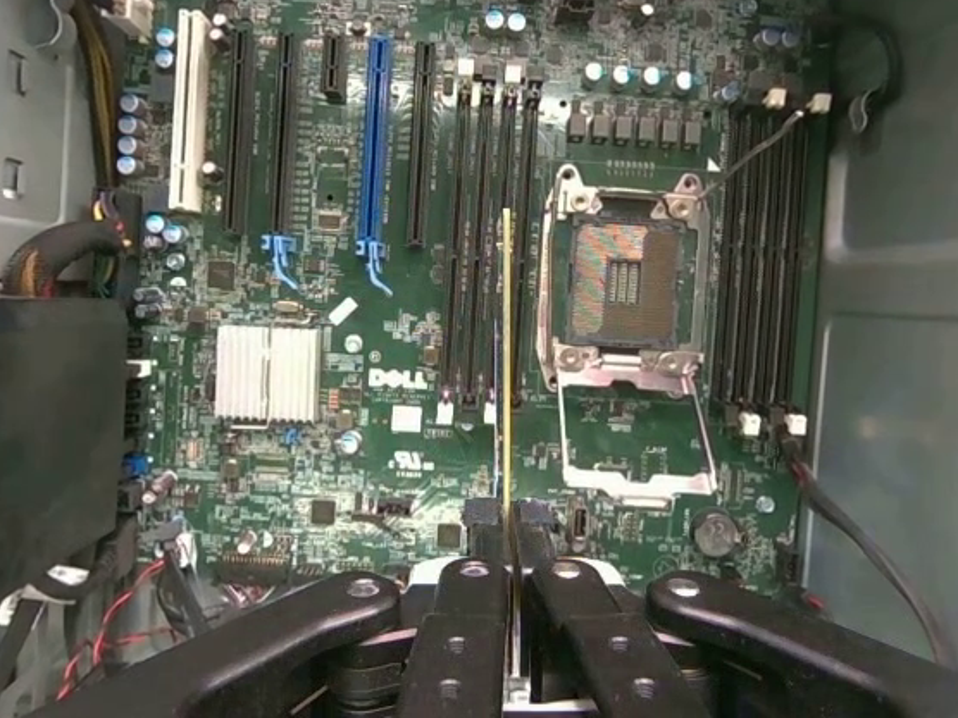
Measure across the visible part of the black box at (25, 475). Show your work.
Real size ≈ 9.6 cm
Edge pixels: (25, 300), (25, 582)
Size in pixels = 582 − 300 = 282 px
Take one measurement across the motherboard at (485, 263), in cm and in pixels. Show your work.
Real size ≈ 30.8 cm
Edge pixels: (144, 260), (816, 267)
Size in pixels = √((816 − 144)² + (267 − 260)²) = 672 px
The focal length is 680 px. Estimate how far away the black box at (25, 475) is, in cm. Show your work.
Depth = focal length × real size / size in pixels = 680 × 9.6 / 282 = 23.1 cm
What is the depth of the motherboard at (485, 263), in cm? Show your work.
Depth = focal length × real size / size in pixels = 680 × 30.8 / 672 = 31.2 cm
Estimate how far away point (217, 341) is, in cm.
30.2
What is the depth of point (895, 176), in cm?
27.1
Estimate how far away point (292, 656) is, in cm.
8.9
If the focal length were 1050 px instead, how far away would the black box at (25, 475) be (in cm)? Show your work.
Depth = focal length × real size / size in pixels = 1050 × 9.6 / 282 = 35.7 cm
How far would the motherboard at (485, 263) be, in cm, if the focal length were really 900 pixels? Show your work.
Depth = focal length × real size / size in pixels = 900 × 30.8 / 672 = 41.2 cm
